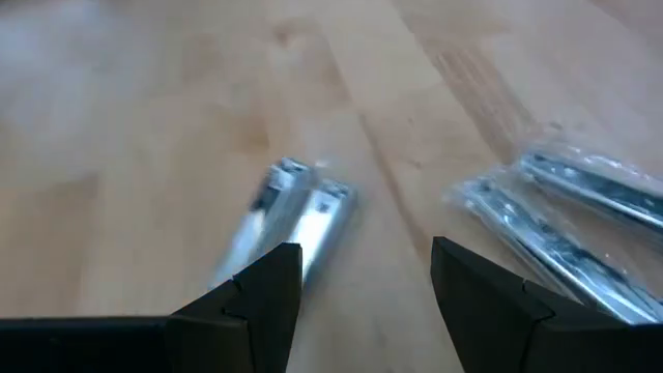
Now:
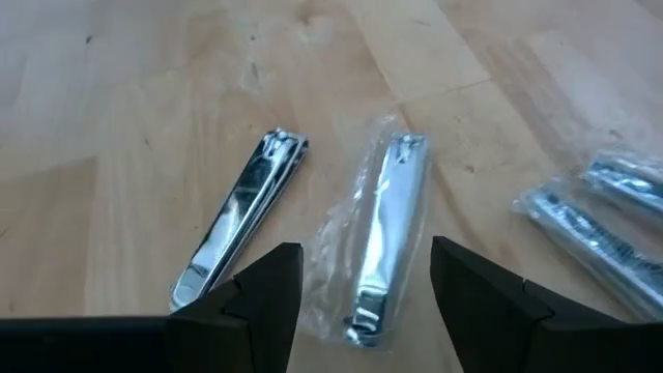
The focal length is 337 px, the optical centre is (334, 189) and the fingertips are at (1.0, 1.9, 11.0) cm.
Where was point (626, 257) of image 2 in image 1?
[548, 239]
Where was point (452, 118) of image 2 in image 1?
[404, 120]
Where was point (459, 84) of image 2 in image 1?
[414, 89]
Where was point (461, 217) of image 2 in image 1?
[406, 209]
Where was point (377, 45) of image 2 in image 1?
[344, 59]
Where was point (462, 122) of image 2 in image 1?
[413, 123]
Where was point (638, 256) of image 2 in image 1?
[559, 238]
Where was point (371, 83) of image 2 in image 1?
[335, 95]
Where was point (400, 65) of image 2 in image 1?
[363, 77]
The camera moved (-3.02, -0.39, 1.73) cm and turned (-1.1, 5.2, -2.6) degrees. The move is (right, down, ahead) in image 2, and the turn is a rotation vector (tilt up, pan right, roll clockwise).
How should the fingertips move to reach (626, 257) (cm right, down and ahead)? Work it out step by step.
Match in image 1: (548, 239)
Lens distortion: small
With the camera's turn undone = (548, 239) rotated by (1.1, -5.2, 2.6) degrees = (505, 239)
Disparity in x = 505 − 626 = -121 px
Pixels from centre = 505 − 334 = 171 px
Depth = (focal length × move right − pixels from centre × move ahead) ÷ disparity = (337 × (-3.02) − 171 × 1.73) ÷ (-121) = (-1017.74 − 295.83) ÷ (-121) = -1313.57 ÷ (-121) = 10.9 cm
Right of the camera ≈ 9.6 cm
Down from the camera ≈ 2.2 cm
Offset = (right, down, depth) − fingertips = (9.6, 2.2, 10.9) − (1.0, 1.9, 11.0) = (8.6, 0.3, -0.1) cm
Would the fingertips close on that exact spot? no
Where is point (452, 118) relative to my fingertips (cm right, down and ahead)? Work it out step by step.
Match in image 1: (404, 120)
Lens distortion: small
With the camera's turn undone = (404, 120) rotated by (1.1, -5.2, 2.6) degrees = (376, 117)
Disparity in x = 376 − 452 = -76 px
Pixels from centre = 376 − 334 = 42 px
Depth = (focal length × move right − pixels from centre × move ahead) ÷ disparity = (337 × (-3.02) − 42 × 1.73) ÷ (-76) = (-1017.74 − 72.66) ÷ (-76) = -1090.4 ÷ (-76) = 14.3 cm
Right of the camera = (x − centre x) × depth ÷ focal length = (452 − 334) × 14.3 ÷ 337 = 5.0 cm
Down from the camera = (y − centre y) × depth ÷ focal length = (118 − 189) × 14.3 ÷ 337 = -3.0 cm
Offset = (right, down, depth) − fingertips = (5.0, -3.0, 14.3) − (1.0, 1.9, 11.0) = (4.0, -4.9, 3.3) cm
Would the fingertips close on that exact spot? no
